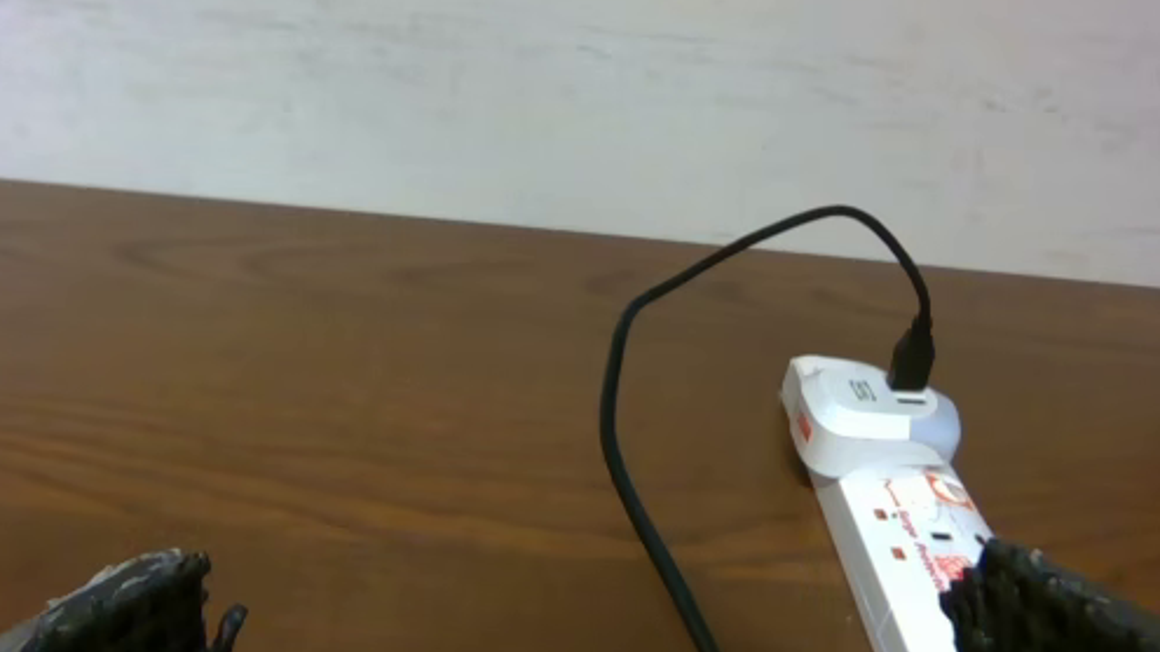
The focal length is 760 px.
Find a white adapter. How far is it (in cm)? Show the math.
Pixel: (872, 432)
Edges: (841, 560), (975, 509)
Span in the image = sqrt((975 - 841)**2 + (560 - 509)**2) = 143 px
Actual span ~ 6.3 cm
Depth = focal length * actual span / span in the image = 760 * 6.3 / 143 = 33.5 cm
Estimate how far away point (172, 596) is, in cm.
8.5
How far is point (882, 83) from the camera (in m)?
0.54
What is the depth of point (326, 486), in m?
0.34
